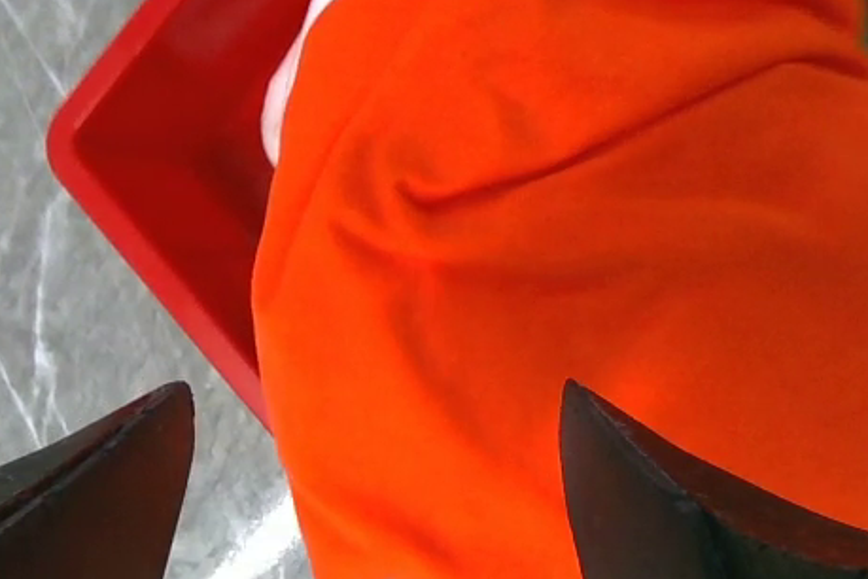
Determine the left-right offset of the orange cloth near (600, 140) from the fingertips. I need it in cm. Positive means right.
5.7
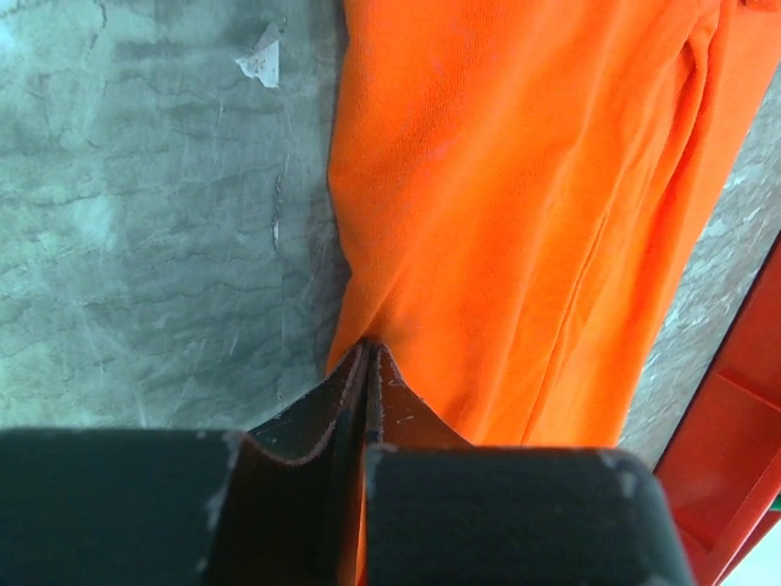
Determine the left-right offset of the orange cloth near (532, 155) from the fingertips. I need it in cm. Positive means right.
4.8
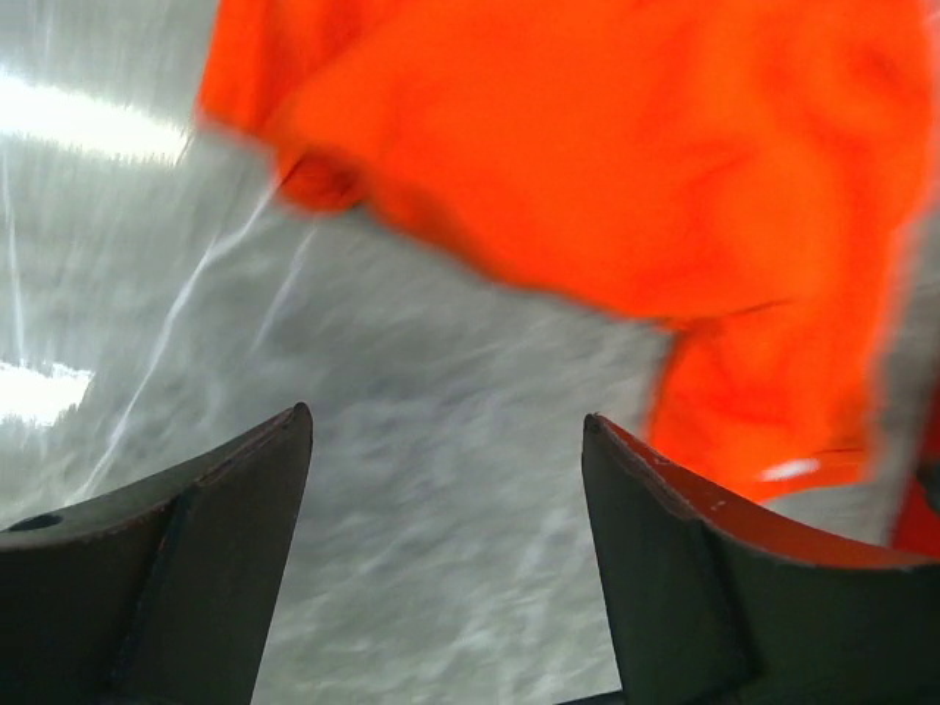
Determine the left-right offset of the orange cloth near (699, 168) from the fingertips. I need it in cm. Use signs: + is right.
10.7
